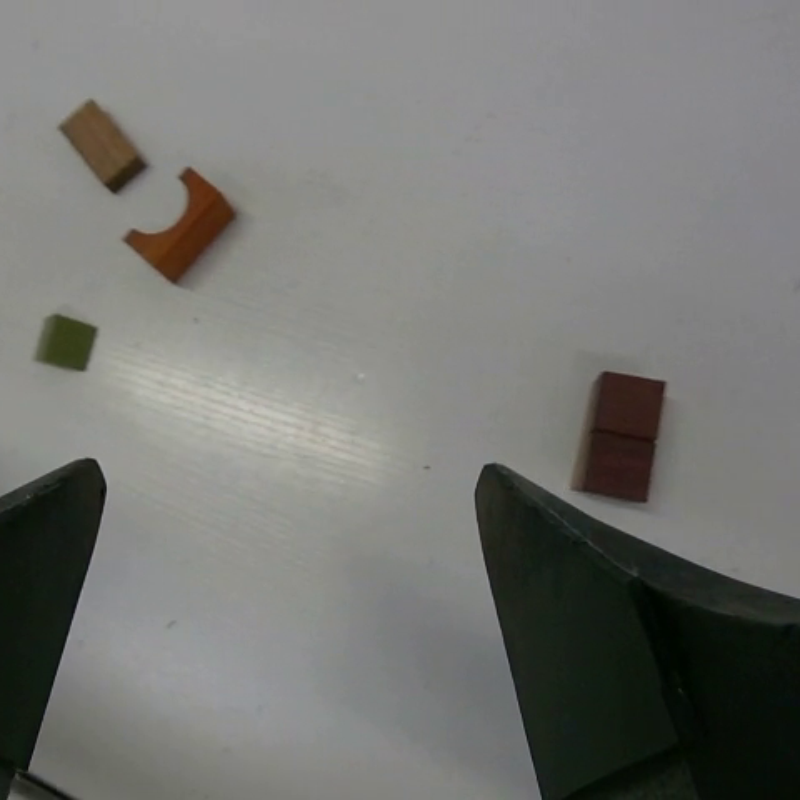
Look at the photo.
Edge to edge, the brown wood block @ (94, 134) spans 29 millimetres.
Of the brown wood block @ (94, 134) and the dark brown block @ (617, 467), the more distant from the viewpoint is the brown wood block.
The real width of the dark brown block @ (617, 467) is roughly 31 millimetres.
